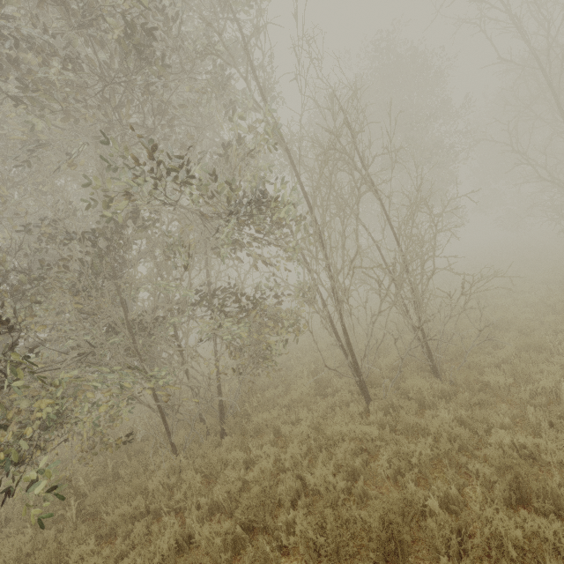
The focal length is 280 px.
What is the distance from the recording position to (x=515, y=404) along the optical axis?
5621mm

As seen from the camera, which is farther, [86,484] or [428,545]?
[86,484]

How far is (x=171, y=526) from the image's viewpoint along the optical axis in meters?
4.56

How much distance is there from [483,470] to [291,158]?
22.8ft

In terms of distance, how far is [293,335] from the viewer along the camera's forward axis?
15742 mm

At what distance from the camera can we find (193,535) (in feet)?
15.2

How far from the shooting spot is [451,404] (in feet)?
19.1

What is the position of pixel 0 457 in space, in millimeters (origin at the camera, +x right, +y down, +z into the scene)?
(-3894, 2432, 3900)

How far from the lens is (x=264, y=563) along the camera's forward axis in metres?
3.99

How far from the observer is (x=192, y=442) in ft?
24.1

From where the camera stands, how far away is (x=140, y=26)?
444cm

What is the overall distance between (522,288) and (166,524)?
14468 mm

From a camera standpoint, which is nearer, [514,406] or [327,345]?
[514,406]

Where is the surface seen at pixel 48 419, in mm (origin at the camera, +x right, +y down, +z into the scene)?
(-3842, 2259, 4648)

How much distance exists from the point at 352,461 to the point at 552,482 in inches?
108

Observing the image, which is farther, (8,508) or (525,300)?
(525,300)

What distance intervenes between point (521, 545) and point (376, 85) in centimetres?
2097

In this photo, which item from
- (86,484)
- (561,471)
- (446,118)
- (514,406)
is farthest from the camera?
(446,118)

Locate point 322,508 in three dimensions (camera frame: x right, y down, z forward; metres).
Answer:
(0.59, 3.25, 4.06)

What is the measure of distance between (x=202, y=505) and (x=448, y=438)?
4.61 metres

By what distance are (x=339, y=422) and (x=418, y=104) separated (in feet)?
66.0

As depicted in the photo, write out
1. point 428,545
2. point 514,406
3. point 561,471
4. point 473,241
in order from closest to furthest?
1. point 428,545
2. point 561,471
3. point 514,406
4. point 473,241

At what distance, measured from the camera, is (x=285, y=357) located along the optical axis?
475 inches
